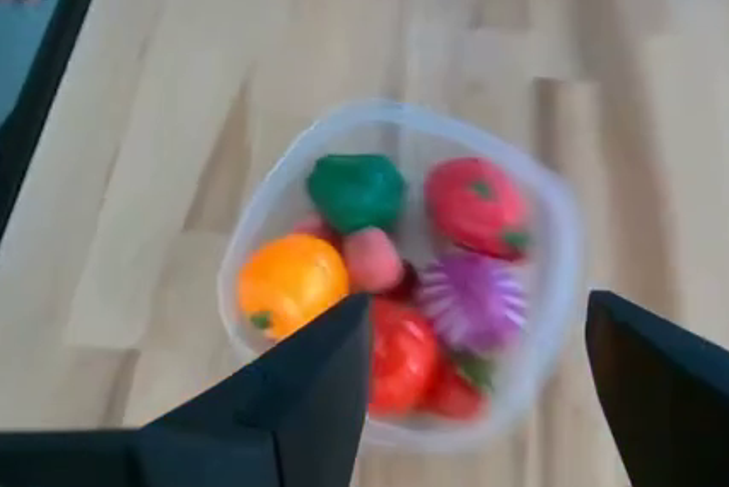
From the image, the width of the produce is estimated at 1.0 inches.
